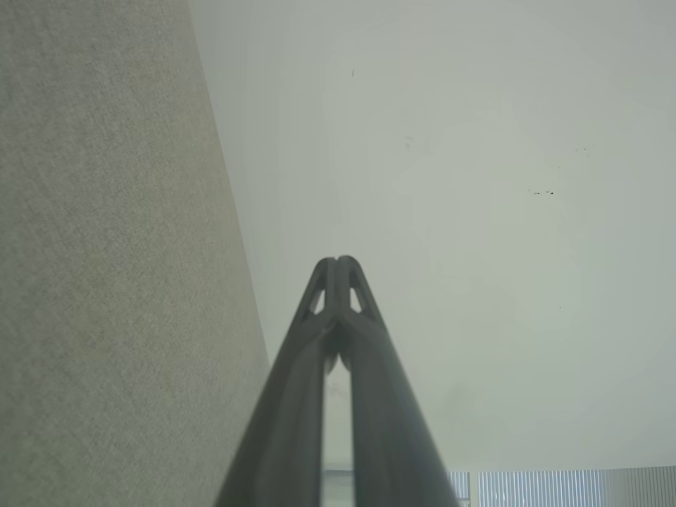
estimated depth of the point at (377, 265) (cm): 72.4
lens-to-point at (124, 263) distance (cm): 21.2
further back: the point at (101, 388) or the point at (255, 380): point at (255, 380)
sensor-to-point at (220, 408) distance (cm): 35.3
